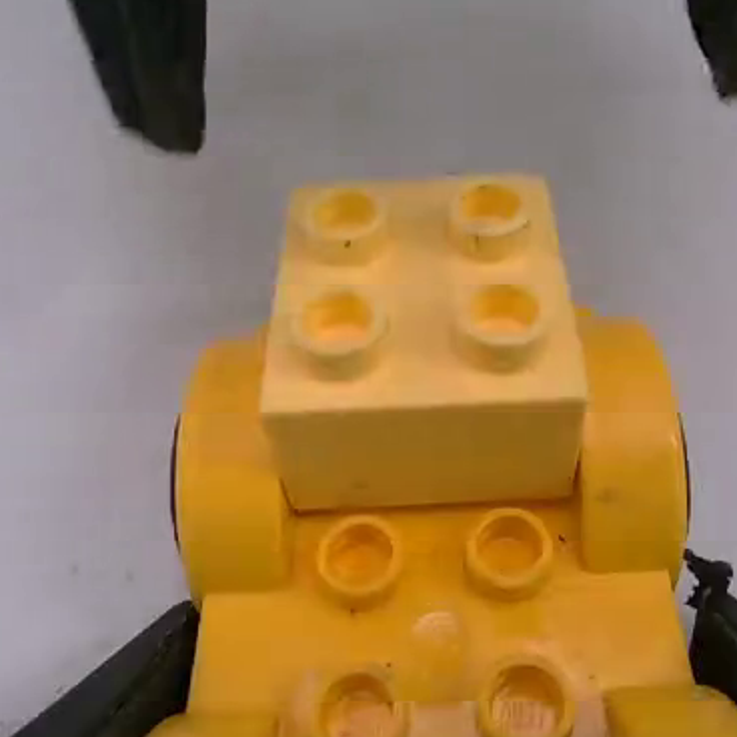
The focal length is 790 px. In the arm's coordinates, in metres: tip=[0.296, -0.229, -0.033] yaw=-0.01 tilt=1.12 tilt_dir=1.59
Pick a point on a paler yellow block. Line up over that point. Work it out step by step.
Paler yellow block: pixel (423, 449)
Going straight down, the gripper lands at: (451, 639)
Offset right in the image ≈ 0.000 m
Offset up in the image ≈ 0.009 m
Image right, in the arm's axes = (cos(yaw), sin(yaw)) = (cos(-0.01), sin(-0.01)) = (1.000, -0.010)
Image up, in the arm's axes = (-sin(yaw), cos(yaw)) = (0.010, 1.000)
Move = offset right * image right + offset up * image up = 0.000 * (1.000, -0.010) + 0.009 * (0.010, 1.000) = (0.000, 0.009) m
Goal = tip + move = (0.296, -0.229) + (0.000, 0.009) = (0.296, -0.220) m
Length of the move = sqrt(0.000^2 + 0.009^2) = 0.009 m
Lined up before moving (within 0.02 m)? 0.009 < 0.02, so yes
